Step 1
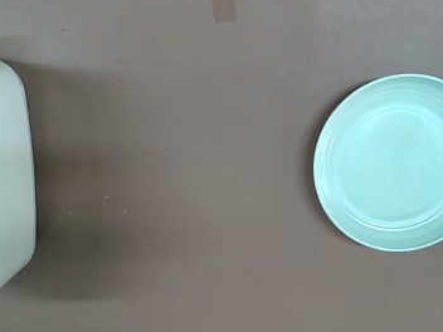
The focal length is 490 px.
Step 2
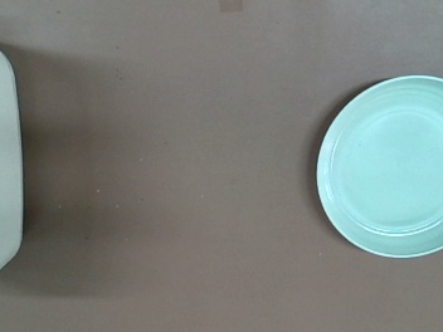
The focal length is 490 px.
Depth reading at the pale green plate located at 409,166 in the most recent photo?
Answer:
Maybe 53.0 cm.
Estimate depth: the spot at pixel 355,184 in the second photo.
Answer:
53.1 cm from the camera.
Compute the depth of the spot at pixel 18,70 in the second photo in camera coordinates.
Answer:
Its depth is about 51.4 cm.
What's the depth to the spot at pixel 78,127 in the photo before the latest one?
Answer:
I'd say 55.5 cm.
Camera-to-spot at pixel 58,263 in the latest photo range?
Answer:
Roughly 55.9 cm.
